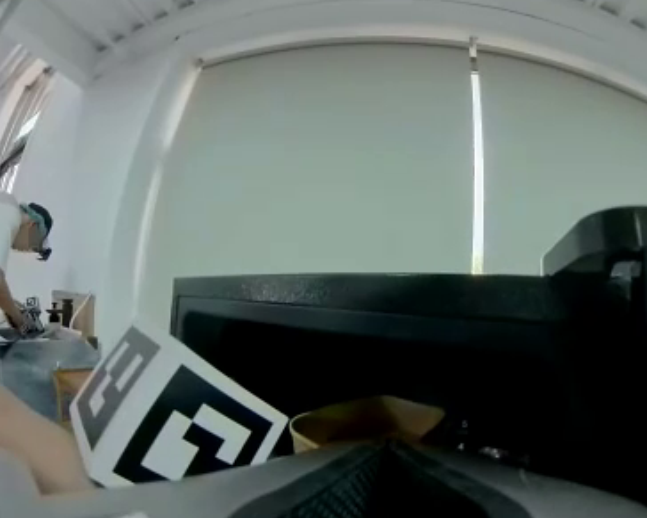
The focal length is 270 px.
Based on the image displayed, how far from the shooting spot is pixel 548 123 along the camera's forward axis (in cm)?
104.3

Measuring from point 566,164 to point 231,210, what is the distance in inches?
65.92

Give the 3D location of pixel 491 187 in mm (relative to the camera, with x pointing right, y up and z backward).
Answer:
(732, 350, -1061)

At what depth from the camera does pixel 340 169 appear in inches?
49.70

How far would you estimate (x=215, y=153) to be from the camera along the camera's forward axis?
1.489 m

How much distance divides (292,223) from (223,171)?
52.5cm

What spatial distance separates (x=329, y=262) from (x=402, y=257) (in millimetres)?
317

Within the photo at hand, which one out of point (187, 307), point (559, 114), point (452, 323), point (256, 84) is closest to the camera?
point (452, 323)

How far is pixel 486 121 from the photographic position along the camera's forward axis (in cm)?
112.8

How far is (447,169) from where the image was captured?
1.130 m

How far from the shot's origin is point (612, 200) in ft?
2.883

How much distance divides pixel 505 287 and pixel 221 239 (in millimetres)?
1402

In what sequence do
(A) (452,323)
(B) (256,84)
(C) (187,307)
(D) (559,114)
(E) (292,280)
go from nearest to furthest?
1. (A) (452,323)
2. (E) (292,280)
3. (C) (187,307)
4. (D) (559,114)
5. (B) (256,84)

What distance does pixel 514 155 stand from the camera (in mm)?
1060

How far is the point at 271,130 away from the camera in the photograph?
4.648ft

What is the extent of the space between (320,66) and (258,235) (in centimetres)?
101.8

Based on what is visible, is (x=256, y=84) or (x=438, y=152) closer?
(x=438, y=152)

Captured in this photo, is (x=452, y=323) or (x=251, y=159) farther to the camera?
(x=251, y=159)

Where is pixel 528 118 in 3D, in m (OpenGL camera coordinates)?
(0.984, 0.774, -1.075)

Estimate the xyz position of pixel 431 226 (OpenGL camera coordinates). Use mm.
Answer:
(454, 149, -1099)

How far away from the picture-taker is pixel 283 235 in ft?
4.177

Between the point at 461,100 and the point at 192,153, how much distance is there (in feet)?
4.824

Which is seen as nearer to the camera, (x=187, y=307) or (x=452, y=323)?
(x=452, y=323)
